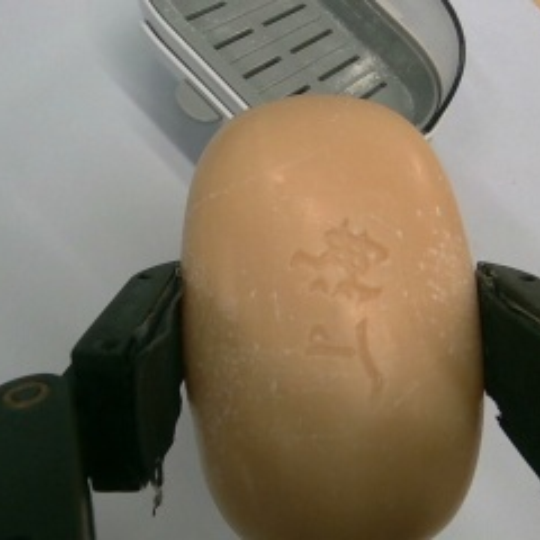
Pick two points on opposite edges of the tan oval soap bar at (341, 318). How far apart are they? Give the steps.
Actual size ≈ 5.2 cm
Opposite edges: (183, 318), (475, 318)
Size in pixels = 475 - 183 = 292 px
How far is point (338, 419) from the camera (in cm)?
7.4
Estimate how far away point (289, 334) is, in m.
0.076
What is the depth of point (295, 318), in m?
0.076
